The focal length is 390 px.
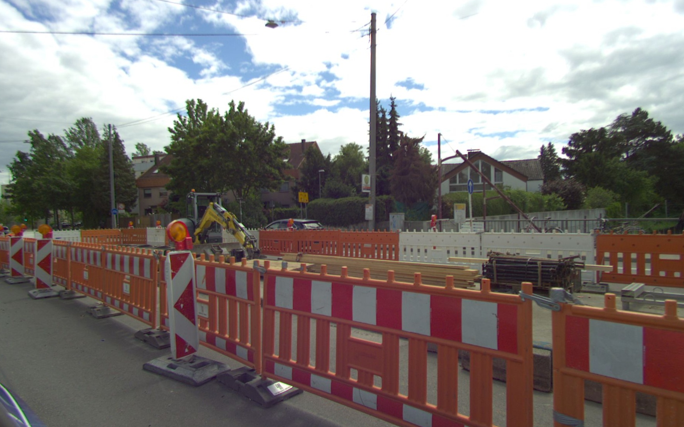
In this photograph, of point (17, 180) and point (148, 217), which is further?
point (17, 180)

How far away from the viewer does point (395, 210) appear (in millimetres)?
21631

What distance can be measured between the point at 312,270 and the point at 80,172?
5786 cm

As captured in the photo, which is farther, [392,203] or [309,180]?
[309,180]

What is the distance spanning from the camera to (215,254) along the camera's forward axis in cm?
1185

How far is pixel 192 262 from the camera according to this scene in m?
12.8

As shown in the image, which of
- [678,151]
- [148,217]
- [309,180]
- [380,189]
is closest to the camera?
[380,189]

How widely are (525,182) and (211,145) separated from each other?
2949cm

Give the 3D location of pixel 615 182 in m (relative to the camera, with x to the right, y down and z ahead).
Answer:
(37.27, -4.11, 54.70)

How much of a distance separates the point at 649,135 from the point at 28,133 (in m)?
111

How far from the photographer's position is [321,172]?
43085mm

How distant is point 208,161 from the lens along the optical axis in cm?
2894

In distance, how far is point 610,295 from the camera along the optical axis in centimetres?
613

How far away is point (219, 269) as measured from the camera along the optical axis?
9.69 m

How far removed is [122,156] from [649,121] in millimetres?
88975

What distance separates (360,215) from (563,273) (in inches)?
651

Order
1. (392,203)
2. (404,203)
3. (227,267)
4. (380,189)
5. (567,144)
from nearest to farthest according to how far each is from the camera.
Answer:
(227,267) < (392,203) < (404,203) < (380,189) < (567,144)

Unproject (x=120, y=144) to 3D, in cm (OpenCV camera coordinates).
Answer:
(-2987, -898, 5119)

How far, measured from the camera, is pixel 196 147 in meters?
29.4

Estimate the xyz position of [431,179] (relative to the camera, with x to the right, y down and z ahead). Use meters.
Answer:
(5.03, -1.87, 22.33)

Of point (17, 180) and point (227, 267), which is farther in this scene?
point (17, 180)

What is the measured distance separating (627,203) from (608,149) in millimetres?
8155

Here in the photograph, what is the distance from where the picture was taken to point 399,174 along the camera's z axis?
76.1 ft
